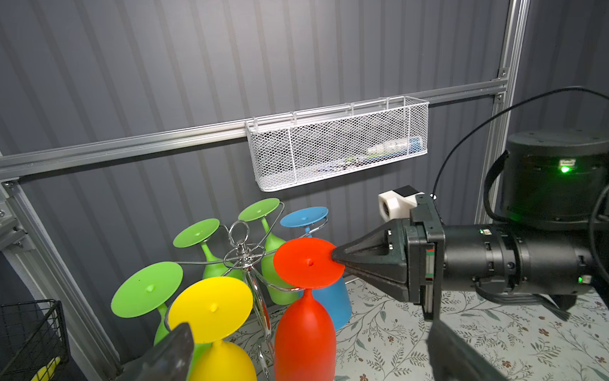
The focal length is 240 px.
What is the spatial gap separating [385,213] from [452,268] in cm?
12.3

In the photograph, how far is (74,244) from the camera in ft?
1.616

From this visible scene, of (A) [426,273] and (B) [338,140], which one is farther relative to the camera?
(B) [338,140]

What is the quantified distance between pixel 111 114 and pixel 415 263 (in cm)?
55.0

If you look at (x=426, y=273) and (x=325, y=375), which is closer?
(x=426, y=273)

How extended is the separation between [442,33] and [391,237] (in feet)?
2.052

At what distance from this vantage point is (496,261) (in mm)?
191

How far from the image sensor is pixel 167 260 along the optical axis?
563 mm

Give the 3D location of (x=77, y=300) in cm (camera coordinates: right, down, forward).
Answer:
(-48.0, 21.9, 51.4)

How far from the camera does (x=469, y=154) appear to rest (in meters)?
0.779

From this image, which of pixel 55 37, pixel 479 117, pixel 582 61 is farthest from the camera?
pixel 479 117

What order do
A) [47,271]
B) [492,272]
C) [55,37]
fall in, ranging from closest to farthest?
[492,272] < [55,37] < [47,271]

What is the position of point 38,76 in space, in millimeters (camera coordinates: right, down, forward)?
(-436, -175, 410)

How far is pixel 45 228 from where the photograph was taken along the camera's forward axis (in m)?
0.469

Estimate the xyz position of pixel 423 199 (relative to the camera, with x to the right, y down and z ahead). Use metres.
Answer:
(0.114, 0.009, 0.227)

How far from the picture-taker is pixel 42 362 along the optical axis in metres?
0.281

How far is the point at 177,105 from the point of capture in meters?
0.484

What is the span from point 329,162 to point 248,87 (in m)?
0.226

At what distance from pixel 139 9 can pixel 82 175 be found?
0.983 ft

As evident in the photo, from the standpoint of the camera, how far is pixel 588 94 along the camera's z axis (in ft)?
1.859

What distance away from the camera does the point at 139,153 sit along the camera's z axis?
45.8 cm

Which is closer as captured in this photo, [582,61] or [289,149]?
[289,149]

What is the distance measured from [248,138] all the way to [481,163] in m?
0.786
